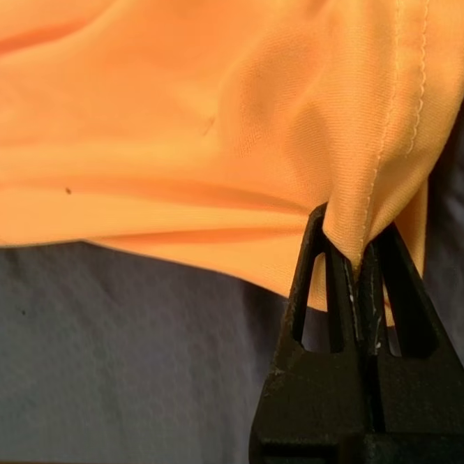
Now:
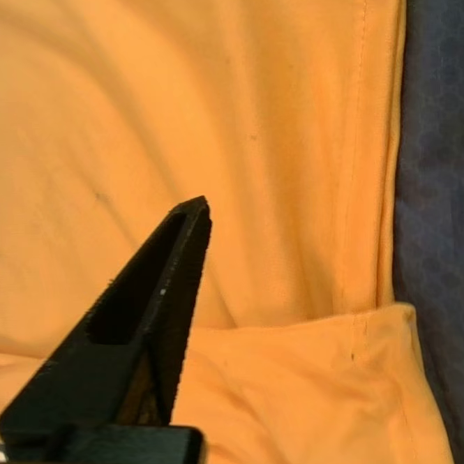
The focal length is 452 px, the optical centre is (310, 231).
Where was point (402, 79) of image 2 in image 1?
out of view
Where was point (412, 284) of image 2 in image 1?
out of view
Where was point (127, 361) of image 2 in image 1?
on the gripper
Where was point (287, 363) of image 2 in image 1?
hidden
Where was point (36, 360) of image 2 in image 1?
out of view
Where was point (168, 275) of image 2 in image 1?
on the gripper
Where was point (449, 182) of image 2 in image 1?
out of view
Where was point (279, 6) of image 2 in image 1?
out of view
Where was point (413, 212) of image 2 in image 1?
out of view
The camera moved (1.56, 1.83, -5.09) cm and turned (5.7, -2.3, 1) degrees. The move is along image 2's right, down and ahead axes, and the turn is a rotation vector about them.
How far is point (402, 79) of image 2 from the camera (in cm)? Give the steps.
In image 1: out of view, so can't triangulate
Depth by eye ≈ 16.5 cm
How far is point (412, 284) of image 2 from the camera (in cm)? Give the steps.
In image 1: out of view, so can't triangulate
Depth by eye ≈ 16.7 cm
